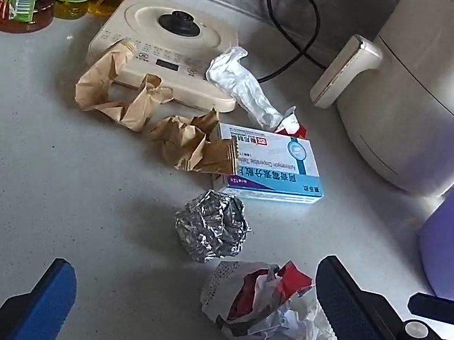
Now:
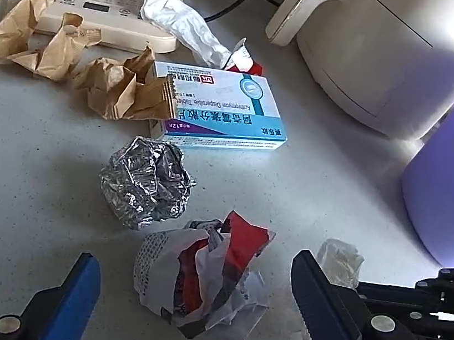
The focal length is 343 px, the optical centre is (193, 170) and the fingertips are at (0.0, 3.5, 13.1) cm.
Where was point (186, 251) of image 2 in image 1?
[250, 275]
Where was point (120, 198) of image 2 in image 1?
[194, 238]
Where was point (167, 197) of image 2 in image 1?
[229, 239]
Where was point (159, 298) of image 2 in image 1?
[218, 309]
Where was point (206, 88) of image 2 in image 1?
[260, 149]
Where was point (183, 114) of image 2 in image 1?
[242, 171]
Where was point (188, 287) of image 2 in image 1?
[244, 302]
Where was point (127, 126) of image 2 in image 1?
[195, 176]
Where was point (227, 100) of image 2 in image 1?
[277, 160]
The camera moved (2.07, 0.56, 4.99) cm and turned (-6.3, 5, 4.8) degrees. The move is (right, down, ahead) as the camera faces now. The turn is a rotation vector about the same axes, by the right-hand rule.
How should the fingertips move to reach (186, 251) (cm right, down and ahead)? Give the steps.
Same point in image 1: (250, 275)
Lens distortion: small
Without the rotation = (250, 275) rotated by (6.3, -5, -4.8) degrees = (225, 230)
Parallax in x = 225 - 186 = 39 px
Pixels from centre = 225 - 193 = 32 px
Depth = (focal length · move right - pixels from centre · move ahead) / parallax = (343 · 2.07 - 32 · 4.99) / 39 = (710.01 - 159.68) / 39 = 550.33 / 39 = 14.1 cm
Right of the camera = (x - centre x) · depth / focal length = (186 - 193) · 14.1 / 343 = -0.3 cm
Down from the camera = (y - centre y) · depth / focal length = (251 - 170) · 14.1 / 343 = 3.3 cm
Offset = (right, down, depth) - fingertips = (-0.3, 3.3, 14.1) - (0.0, 3.5, 13.1) = (-0.3, -0.2, 1.0) cm
Would the fingertips close on that exact spot? maybe
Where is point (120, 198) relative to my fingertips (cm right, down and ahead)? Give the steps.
Same point in image 1: (194, 238)
Lens distortion: small
Without the rotation = (194, 238) rotated by (6.3, -5, -4.8) degrees = (168, 201)
Parallax in x = 168 - 120 = 48 px
Pixels from centre = 168 - 193 = -25 px
Depth = (focal length · move right - pixels from centre · move ahead) / parallax = (343 · 2.07 - (-25) · 4.99) / 48 = (710.01 - (-124.75)) / 48 = 834.76 / 48 = 17.4 cm
Right of the camera = (x - centre x) · depth / focal length = (120 - 193) · 17.4 / 343 = -3.7 cm
Down from the camera = (y - centre y) · depth / focal length = (198 - 170) · 17.4 / 343 = 1.4 cm
Offset = (right, down, depth) - fingertips = (-3.7, 1.4, 17.4) - (0.0, 3.5, 13.1) = (-3.7, -2.1, 4.3) cm
Would the fingertips close on that exact spot? no
